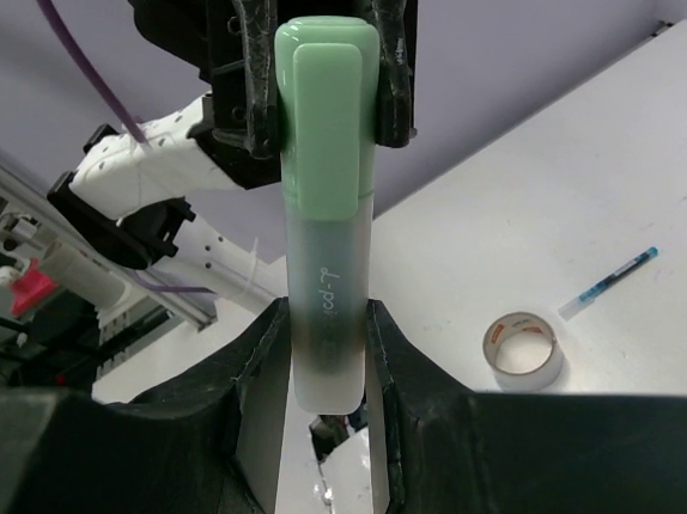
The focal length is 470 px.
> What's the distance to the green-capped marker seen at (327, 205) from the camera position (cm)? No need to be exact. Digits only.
12
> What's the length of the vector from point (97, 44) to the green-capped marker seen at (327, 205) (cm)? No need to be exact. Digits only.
63
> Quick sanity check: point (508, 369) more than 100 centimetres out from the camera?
No.
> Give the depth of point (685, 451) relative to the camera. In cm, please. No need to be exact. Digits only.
3
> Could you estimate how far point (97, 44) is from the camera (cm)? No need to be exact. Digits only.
61
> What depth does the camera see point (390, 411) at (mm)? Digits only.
63
